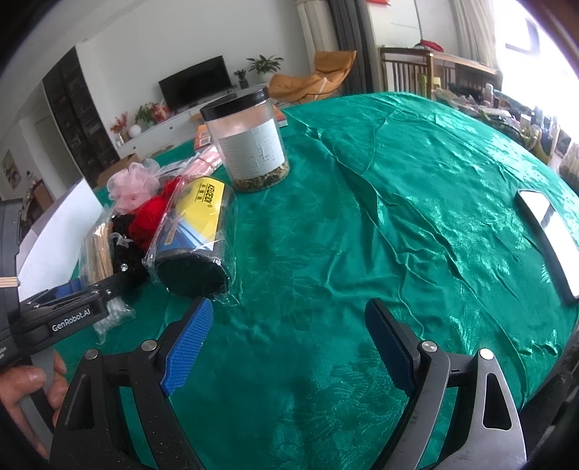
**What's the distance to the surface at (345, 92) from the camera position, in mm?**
2155 mm

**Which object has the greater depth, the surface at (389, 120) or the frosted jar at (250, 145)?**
the surface at (389, 120)

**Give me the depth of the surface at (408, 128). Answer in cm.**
32.6 cm

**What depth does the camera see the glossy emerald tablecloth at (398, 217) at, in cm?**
19.0 cm

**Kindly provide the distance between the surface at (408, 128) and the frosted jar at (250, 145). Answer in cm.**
29.5 cm

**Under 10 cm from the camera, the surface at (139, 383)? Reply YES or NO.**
YES

